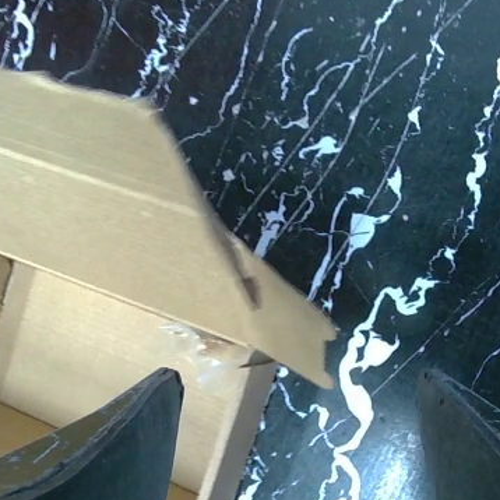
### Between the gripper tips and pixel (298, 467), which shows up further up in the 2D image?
the gripper tips

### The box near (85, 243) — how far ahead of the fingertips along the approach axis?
about 8.0 cm

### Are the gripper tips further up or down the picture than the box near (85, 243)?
down

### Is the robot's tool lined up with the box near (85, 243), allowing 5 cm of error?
no

